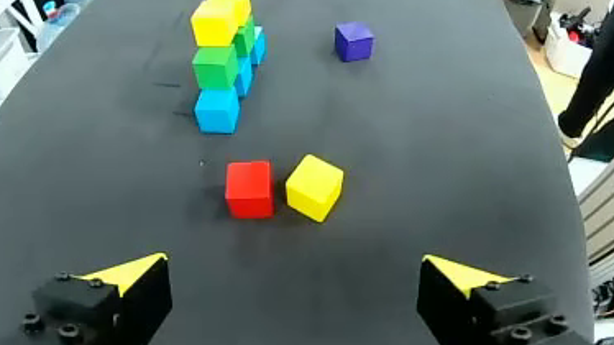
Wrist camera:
> Cutting a strip off one side of this photo to lose the red cube at pixel (250, 188) but keep the purple cube at pixel (352, 35), which side should I cut, right or left?
Left.
> For a person facing the camera, which one is on their left, the purple cube at pixel (352, 35) or the red cube at pixel (250, 188)?
The purple cube.
